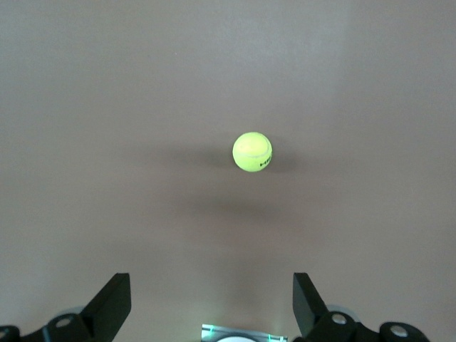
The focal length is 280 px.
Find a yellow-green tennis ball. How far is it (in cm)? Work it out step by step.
Position in the image: (252, 149)
Opposite edges: (252, 132), (252, 172)
Span in pixels = 172 − 132 = 40 px
Physical span ≈ 6.5 cm
Distance = focal length × physical span / span in pixels = 280 × 6.5 / 40 = 45.5 cm
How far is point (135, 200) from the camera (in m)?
0.54
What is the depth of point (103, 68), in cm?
47.1
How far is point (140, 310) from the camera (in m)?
0.62
